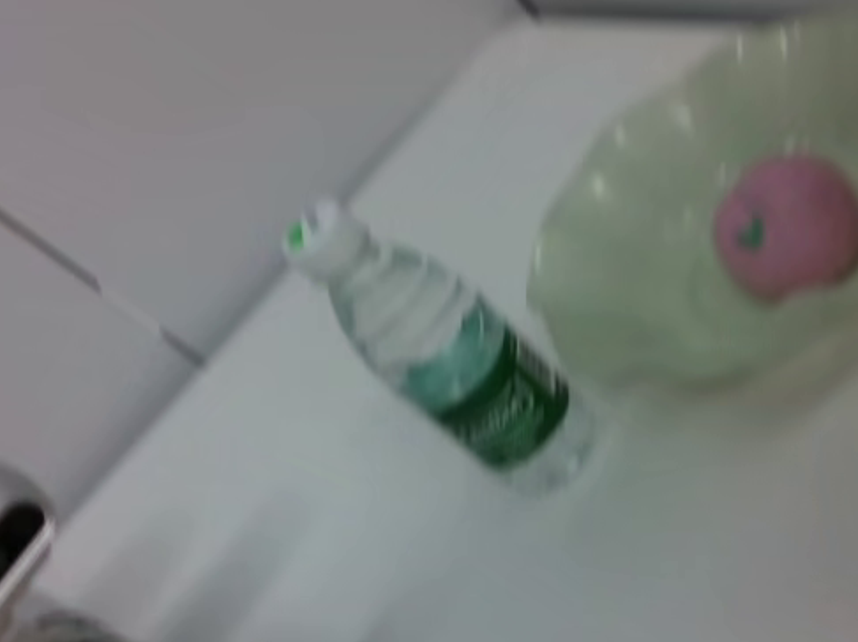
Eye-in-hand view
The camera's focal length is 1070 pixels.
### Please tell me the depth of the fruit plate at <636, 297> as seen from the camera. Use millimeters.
Approximately 548 millimeters.

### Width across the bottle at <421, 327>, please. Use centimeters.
Approximately 5.7 centimeters.

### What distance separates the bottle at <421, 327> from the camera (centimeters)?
Roughly 45.5 centimeters.

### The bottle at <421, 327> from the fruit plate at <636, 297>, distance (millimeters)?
I get 143 millimeters.

